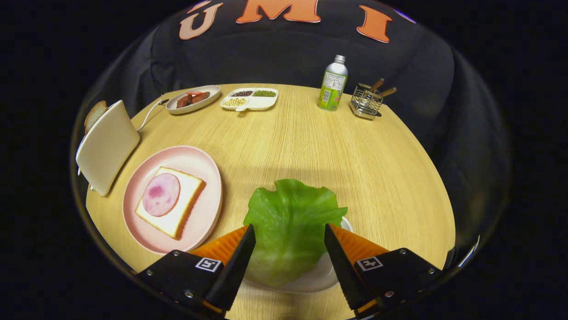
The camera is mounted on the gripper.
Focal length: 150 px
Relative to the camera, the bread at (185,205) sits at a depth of 17.1 cm.
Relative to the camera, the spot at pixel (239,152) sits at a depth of 27.4 cm.
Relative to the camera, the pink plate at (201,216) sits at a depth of 17.4 cm.
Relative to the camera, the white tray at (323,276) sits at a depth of 12.1 cm.
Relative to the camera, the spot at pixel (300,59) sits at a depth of 52.0 cm.
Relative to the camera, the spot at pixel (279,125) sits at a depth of 34.0 cm.
